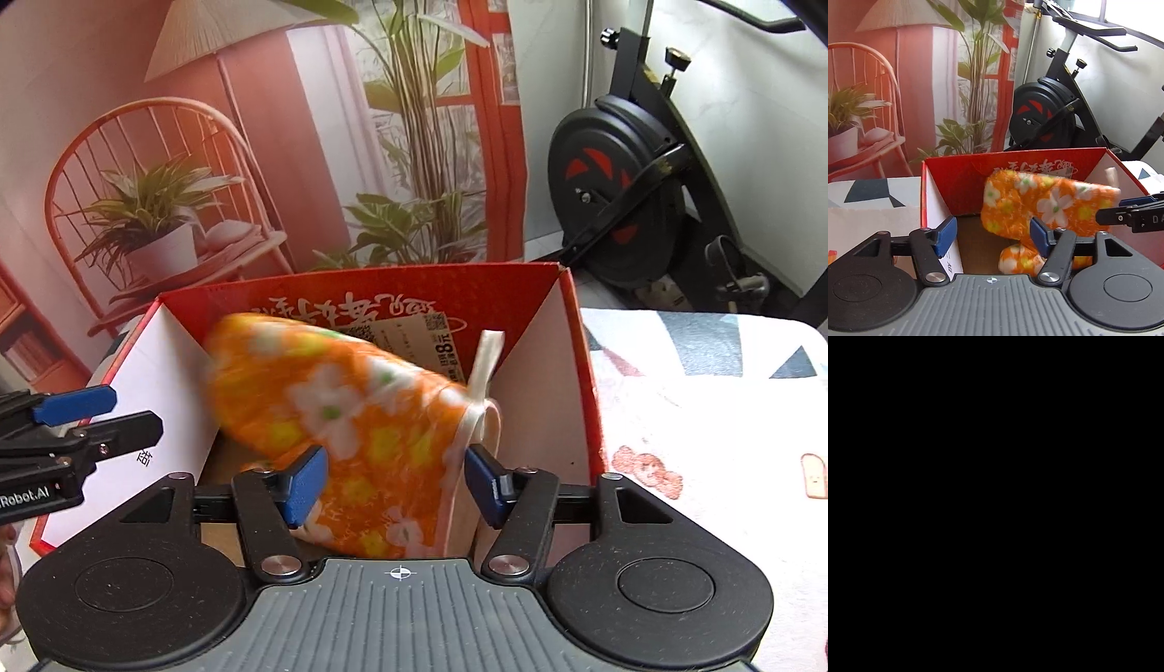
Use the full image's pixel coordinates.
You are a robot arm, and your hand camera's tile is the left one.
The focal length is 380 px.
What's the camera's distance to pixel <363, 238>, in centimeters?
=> Depth: 71.6 cm.
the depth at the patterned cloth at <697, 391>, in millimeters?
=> I'd estimate 261 mm.
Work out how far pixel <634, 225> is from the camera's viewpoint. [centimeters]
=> 74.0 cm.
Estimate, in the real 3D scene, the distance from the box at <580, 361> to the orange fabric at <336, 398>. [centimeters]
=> roughly 12.3 cm
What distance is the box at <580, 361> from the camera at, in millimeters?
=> That's 163 mm.
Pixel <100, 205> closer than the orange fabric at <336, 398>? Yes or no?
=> no
